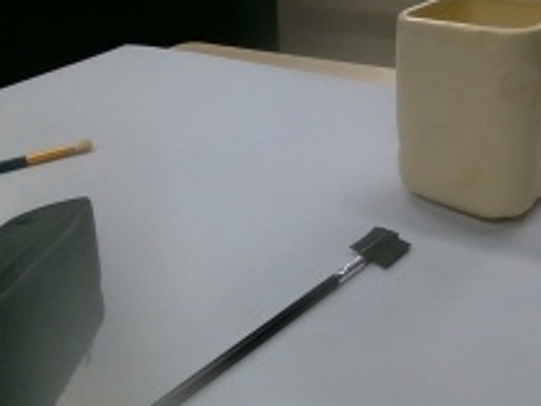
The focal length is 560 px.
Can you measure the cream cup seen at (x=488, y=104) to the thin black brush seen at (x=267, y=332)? around 15.3 centimeters
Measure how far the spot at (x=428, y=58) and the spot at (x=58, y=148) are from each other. around 30.3 centimeters
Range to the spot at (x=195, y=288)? around 29.3 centimeters
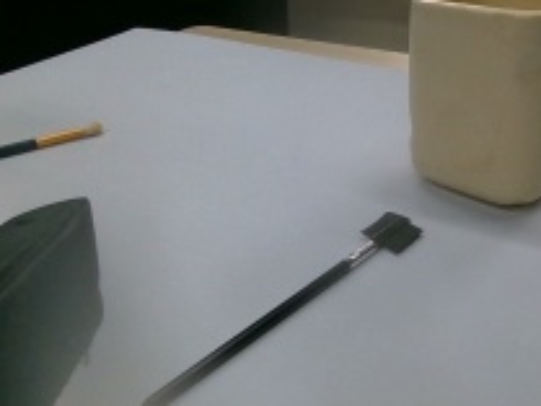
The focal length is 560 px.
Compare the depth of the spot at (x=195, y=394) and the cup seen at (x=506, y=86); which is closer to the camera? the spot at (x=195, y=394)
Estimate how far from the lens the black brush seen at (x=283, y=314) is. around 25.7 centimeters
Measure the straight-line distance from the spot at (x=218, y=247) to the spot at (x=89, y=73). around 36.6 centimeters
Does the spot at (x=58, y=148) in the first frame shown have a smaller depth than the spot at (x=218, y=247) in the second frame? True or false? false
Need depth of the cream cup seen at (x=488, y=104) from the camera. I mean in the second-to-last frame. around 27.0 centimeters
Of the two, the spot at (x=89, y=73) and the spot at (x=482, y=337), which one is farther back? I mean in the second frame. the spot at (x=89, y=73)
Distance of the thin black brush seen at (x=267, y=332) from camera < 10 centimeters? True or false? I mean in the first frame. false
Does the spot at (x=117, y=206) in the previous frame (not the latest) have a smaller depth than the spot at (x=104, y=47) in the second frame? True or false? true
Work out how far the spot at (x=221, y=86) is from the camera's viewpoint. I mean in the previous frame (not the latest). around 56.2 centimeters
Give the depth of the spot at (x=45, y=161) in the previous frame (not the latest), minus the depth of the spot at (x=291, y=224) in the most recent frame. 13.3 centimeters
